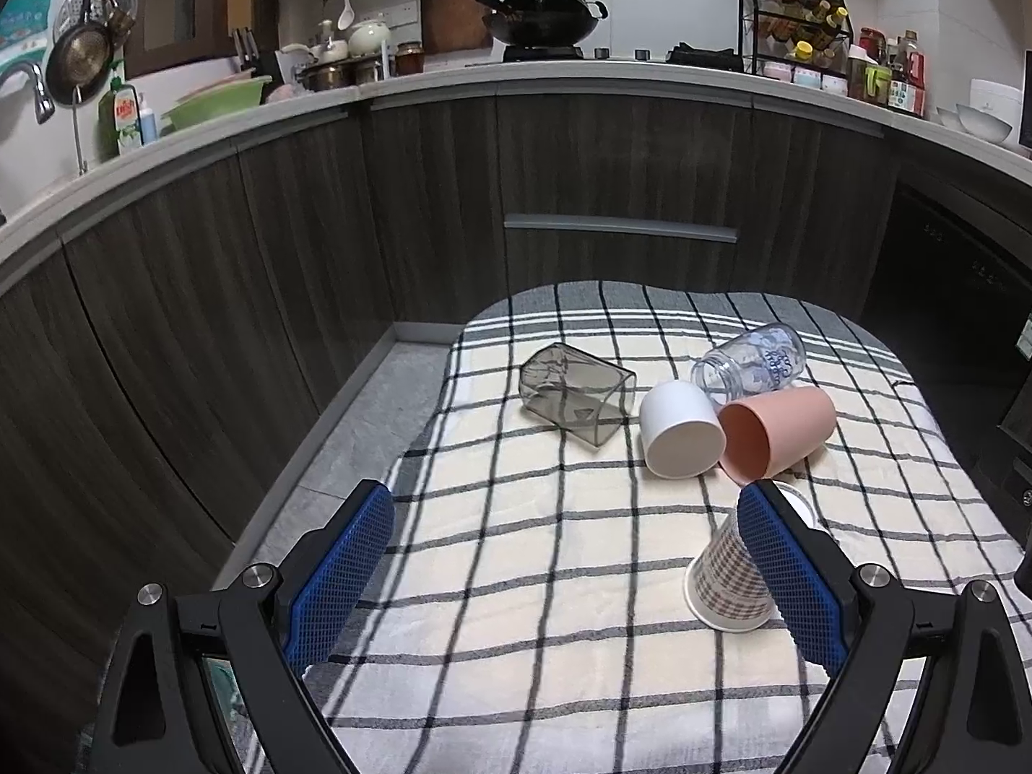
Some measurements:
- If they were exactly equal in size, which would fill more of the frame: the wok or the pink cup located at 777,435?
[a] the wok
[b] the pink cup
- b
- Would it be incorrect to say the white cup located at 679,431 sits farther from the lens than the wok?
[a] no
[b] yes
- b
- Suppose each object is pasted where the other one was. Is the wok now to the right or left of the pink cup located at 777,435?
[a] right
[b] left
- a
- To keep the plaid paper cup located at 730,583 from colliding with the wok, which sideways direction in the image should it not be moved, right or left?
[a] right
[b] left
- b
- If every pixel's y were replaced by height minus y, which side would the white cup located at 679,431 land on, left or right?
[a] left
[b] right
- b
